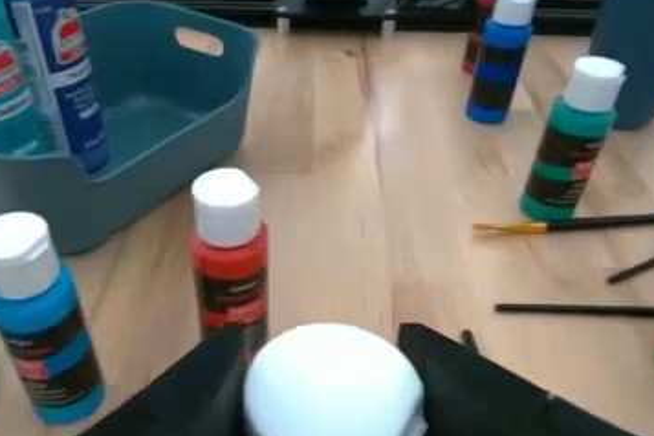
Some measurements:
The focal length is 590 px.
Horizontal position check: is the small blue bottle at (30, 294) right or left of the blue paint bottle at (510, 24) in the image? Left.
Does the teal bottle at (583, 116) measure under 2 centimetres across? No.
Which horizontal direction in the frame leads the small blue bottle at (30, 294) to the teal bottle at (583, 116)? Right.
